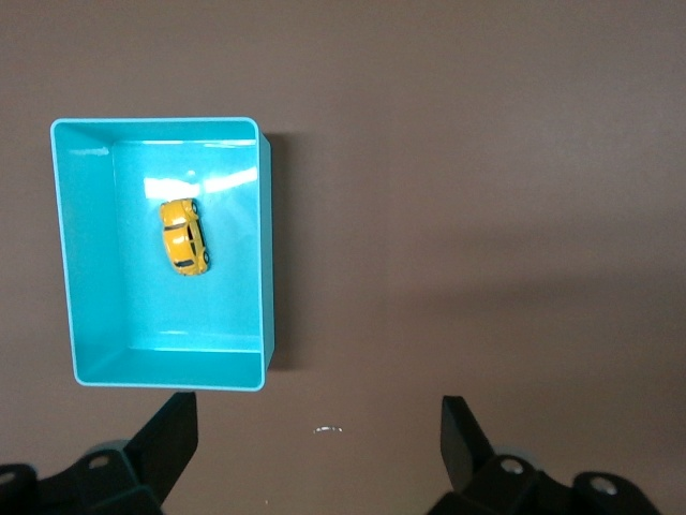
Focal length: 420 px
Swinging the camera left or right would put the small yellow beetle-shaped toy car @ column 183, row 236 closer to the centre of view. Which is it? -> left
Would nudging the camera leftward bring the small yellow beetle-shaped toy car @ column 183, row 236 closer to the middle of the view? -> yes
